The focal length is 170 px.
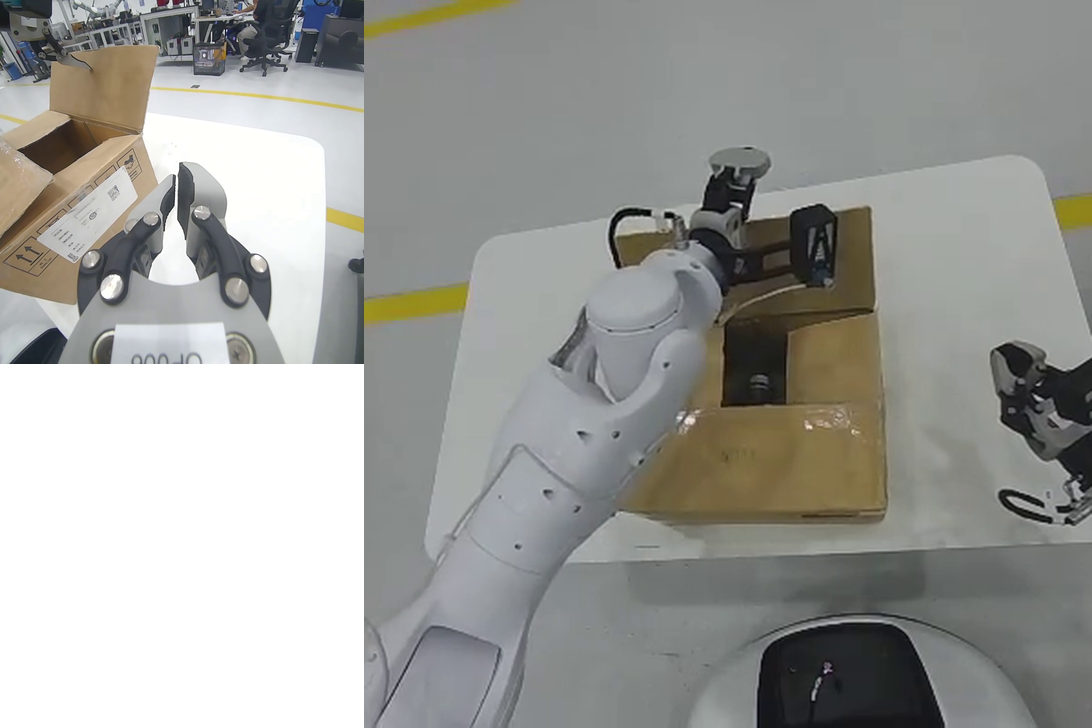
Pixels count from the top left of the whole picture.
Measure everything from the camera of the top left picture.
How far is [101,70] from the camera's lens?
0.834 feet

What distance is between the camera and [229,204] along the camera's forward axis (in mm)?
331

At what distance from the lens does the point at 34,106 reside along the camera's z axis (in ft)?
8.578

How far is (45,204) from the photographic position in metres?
0.180

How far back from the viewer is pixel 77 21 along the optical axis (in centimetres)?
391.7

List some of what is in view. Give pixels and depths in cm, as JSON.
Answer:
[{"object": "cardboard box", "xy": [66, 194], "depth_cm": 18.5}]

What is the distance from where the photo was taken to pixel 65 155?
407 mm

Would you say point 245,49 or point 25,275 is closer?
point 25,275

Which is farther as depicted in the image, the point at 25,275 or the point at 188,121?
the point at 188,121

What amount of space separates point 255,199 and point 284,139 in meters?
0.224

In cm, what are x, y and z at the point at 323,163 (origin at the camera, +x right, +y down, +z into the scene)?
(32.2, -4.2, 36.7)

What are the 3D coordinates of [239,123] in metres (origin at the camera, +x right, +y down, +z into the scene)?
(0.558, -0.576, 1.598)

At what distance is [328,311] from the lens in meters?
0.642

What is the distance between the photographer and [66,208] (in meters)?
0.186

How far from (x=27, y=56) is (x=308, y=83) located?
6534 millimetres

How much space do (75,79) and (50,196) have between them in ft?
0.804

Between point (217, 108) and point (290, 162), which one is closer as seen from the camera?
point (290, 162)

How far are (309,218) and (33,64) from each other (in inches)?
253.18
